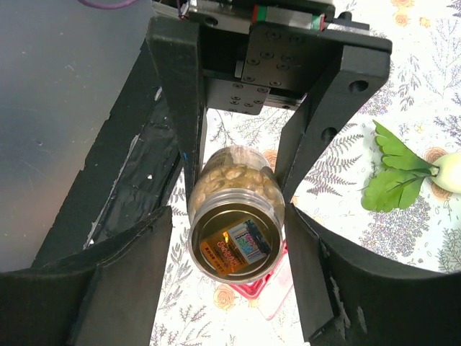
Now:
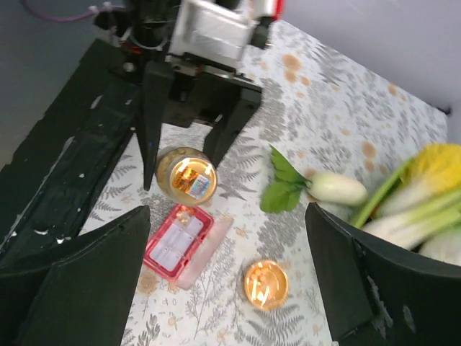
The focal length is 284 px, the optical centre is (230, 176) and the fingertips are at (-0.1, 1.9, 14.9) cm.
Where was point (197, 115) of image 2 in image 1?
[266, 97]
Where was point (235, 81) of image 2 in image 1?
[327, 33]
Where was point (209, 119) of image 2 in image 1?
[289, 99]
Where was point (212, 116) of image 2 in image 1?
[294, 96]
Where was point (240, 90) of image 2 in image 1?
[340, 51]
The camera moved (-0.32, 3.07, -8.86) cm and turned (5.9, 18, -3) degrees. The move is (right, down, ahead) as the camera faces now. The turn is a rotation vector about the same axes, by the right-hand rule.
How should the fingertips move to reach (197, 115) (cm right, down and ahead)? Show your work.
In image 1: (266, 97)
Lens distortion: small
With the camera's turn undone = (266, 97) rotated by (-5.9, -18, 3) degrees = (179, 127)
Disparity in x = 179 - 197 = -18 px
Pixels from centre = 179 - 230 = -51 px
Depth = (focal length * move right - pixels from centre * move ahead) / disparity = (284 * (-0.32) - (-51) * (-8.86)) / (-18) = (-90.88 - 451.86) / (-18) = -542.74 / (-18) = 30.2 cm
Right of the camera = (x - centre x) * depth / focal length = (197 - 230) * 30.2 / 284 = -3.5 cm
Down from the camera = (y - centre y) * depth / focal length = (115 - 176) * 30.2 / 284 = -6.5 cm
From the fingertips = (right, down, depth) - fingertips = (-3.5, -6.5, 30.2) - (-0.1, 1.9, 14.9) = (-3.4, -8.4, 15.3) cm
Between the fingers? no
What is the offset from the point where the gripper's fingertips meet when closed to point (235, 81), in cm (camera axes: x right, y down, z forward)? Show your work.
In image 1: (327, 33)
Lens distortion: small
With the camera's turn undone = (327, 33) rotated by (-5.9, -18, 3) degrees = (238, 77)
Disparity in y = 77 - 81 = -4 px, too small to triangulate
Depth by eye: about 24.3 cm
Right of the camera = (x - centre x) * depth / focal length = (235 - 230) * 24.3 / 284 = 0.4 cm
Down from the camera = (y - centre y) * depth / focal length = (81 - 176) * 24.3 / 284 = -8.1 cm
From the fingertips = (right, down, depth) - fingertips = (0.4, -8.1, 24.3) - (-0.1, 1.9, 14.9) = (0.5, -10.0, 9.4) cm
Between the fingers? no
